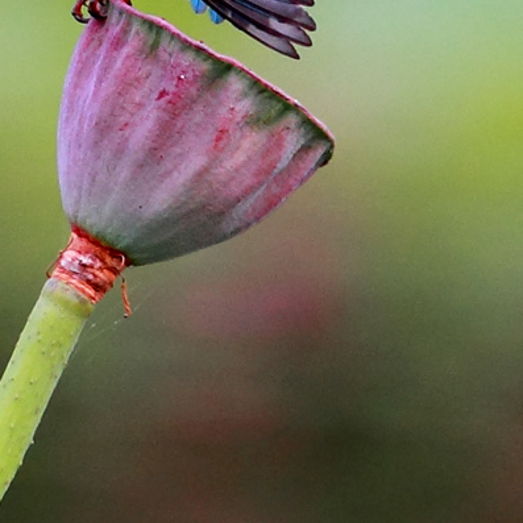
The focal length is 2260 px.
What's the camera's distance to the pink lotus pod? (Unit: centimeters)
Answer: 57.6cm
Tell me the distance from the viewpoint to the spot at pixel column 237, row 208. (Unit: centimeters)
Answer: 57.4cm
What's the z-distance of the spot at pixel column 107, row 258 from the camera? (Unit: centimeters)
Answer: 58.0cm
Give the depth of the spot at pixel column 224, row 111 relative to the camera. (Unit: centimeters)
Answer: 56.9cm
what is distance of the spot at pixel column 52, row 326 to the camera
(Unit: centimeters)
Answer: 55.6cm
